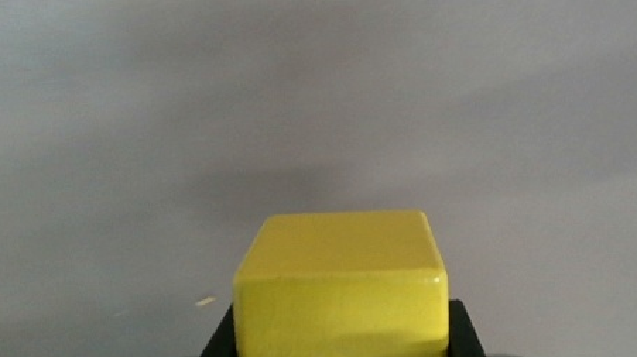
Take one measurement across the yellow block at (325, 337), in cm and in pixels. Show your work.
True size ≈ 4.8 cm
Opposite edges: (237, 337), (447, 337)
Size in the image = 447 - 237 = 210 px
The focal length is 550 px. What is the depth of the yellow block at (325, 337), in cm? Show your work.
Depth = focal length × true size / size in the image = 550 × 4.8 / 210 = 12.6 cm
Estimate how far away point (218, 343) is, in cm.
13.2
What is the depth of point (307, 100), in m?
0.25
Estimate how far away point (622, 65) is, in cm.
24.8
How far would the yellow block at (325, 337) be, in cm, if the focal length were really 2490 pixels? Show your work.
Depth = focal length × true size / size in the image = 2490 × 4.8 / 210 = 56.9 cm
